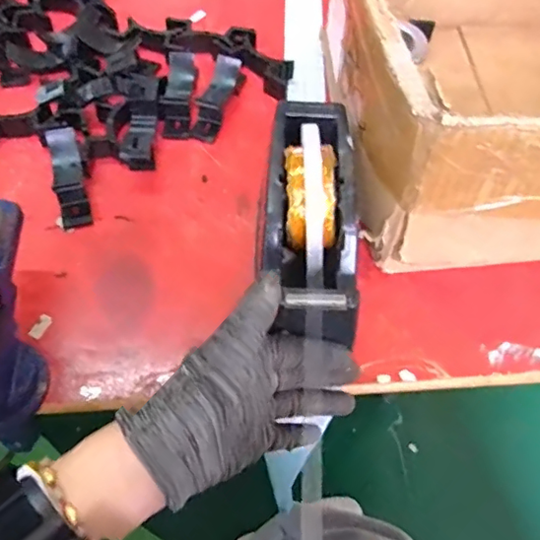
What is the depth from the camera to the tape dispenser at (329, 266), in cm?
40.2
